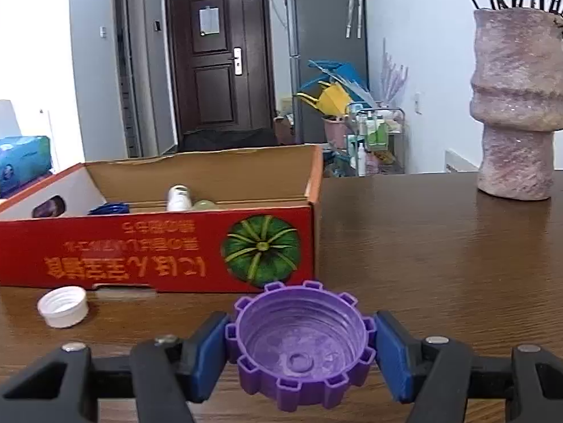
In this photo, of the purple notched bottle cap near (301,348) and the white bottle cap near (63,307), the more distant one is the white bottle cap.
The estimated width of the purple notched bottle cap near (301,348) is 0.042 metres.
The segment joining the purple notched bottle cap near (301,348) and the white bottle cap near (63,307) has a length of 0.237 metres.
